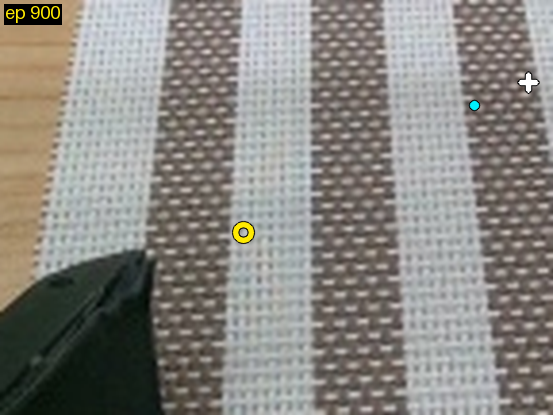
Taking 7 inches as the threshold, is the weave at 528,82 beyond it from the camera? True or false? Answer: False.
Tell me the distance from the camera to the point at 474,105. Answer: 4.8 inches.
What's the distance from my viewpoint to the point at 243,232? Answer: 4.6 inches.
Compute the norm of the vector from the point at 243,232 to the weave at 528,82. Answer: 1.9 inches.
